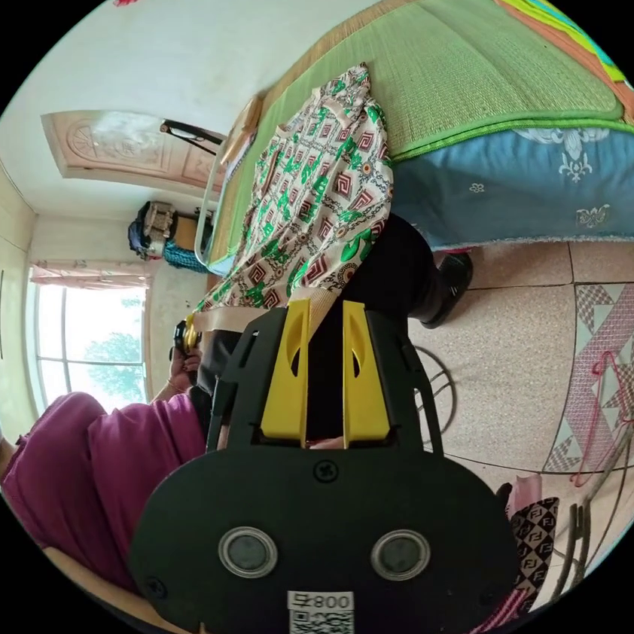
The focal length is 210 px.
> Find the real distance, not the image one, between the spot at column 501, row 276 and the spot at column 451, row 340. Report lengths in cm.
28.1
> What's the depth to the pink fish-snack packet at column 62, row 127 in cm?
not visible
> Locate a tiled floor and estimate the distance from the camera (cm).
column 505, row 364, 49.7 centimeters
